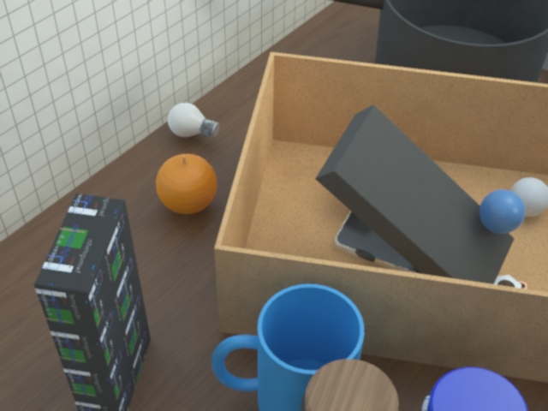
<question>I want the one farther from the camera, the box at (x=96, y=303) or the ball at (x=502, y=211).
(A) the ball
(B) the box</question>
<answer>(A) the ball</answer>
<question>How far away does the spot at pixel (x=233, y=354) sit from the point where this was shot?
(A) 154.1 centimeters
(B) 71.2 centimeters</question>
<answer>(B) 71.2 centimeters</answer>
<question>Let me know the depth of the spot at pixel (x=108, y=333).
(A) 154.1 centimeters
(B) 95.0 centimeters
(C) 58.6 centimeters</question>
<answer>(C) 58.6 centimeters</answer>
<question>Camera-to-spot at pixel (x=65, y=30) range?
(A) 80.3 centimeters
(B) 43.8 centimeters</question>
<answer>(A) 80.3 centimeters</answer>
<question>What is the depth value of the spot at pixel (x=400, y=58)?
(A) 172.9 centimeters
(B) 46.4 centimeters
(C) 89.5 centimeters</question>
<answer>(C) 89.5 centimeters</answer>
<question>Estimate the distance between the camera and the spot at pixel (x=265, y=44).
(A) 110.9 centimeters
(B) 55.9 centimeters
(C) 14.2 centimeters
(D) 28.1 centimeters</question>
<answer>(A) 110.9 centimeters</answer>
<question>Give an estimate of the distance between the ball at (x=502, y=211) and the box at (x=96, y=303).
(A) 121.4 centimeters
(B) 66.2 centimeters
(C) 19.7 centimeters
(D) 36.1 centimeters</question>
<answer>(D) 36.1 centimeters</answer>
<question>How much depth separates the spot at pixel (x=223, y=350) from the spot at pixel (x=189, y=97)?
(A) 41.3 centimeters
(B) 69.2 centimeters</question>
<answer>(A) 41.3 centimeters</answer>
